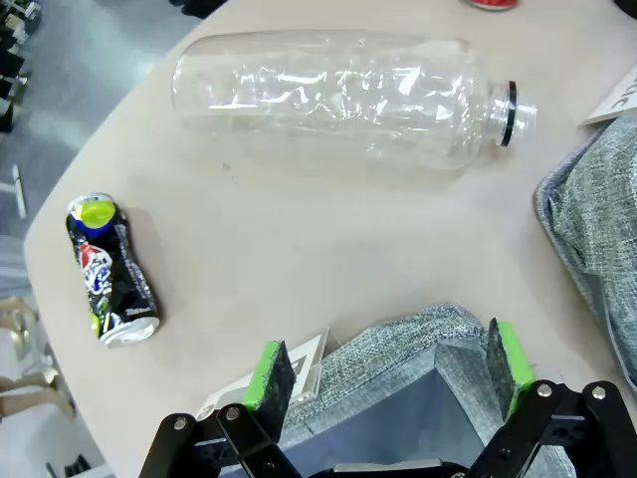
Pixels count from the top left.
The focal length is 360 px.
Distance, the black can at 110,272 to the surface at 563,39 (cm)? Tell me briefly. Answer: 41.6 cm or so.
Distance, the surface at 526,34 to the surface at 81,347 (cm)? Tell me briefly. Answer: 51.7 cm or so.
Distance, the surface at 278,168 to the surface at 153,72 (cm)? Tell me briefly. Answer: 19.9 cm or so.
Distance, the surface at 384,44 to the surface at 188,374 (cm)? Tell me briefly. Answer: 28.2 cm or so.
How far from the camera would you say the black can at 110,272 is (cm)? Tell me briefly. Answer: Estimated at 26.0 cm.
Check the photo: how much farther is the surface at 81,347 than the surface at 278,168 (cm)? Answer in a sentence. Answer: The surface at 81,347 is 5.3 cm farther back.
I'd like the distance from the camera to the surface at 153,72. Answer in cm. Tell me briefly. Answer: Somewhere near 32.5 cm.
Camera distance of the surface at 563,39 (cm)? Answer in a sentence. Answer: That's 21.0 cm.
